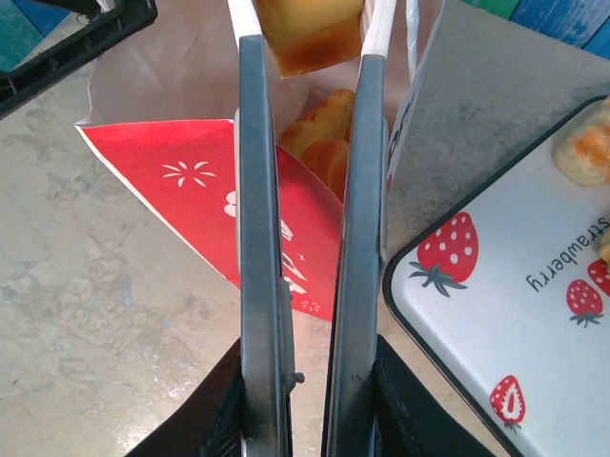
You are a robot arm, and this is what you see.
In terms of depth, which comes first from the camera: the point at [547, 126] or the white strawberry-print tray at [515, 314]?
The white strawberry-print tray at [515, 314] is closest.
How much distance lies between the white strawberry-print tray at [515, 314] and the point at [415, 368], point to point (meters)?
It's about 0.108 meters.
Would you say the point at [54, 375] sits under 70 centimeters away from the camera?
Yes
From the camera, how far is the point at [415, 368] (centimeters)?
Looks like 33.9 centimeters.
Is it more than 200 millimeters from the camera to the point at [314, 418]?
Yes
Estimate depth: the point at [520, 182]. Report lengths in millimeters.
Somewhere near 386 millimeters.
